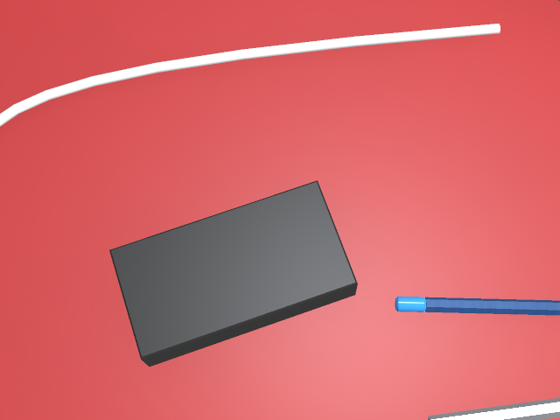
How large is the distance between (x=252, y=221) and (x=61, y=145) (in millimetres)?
112

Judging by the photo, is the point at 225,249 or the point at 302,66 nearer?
the point at 225,249

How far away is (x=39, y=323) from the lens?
0.396m

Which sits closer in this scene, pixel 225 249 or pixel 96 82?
pixel 225 249

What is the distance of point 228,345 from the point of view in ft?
1.279

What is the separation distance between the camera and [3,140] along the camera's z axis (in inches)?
16.88

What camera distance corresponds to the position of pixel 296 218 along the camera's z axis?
0.386 meters

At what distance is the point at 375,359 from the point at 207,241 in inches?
3.71

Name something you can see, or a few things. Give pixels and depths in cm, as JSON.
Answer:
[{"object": "box", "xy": [232, 273], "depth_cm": 37.8}]

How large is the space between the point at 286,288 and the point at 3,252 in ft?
0.465

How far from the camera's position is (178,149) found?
1.391 ft

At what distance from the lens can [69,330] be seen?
1.295ft

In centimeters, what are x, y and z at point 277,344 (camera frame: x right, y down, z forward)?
(-0.1, 6.2, 38.9)

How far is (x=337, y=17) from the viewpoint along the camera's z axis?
1.466ft

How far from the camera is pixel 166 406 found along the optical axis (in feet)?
1.252

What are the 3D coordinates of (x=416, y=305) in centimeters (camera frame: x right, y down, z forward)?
(6.3, 4.4, 38.6)
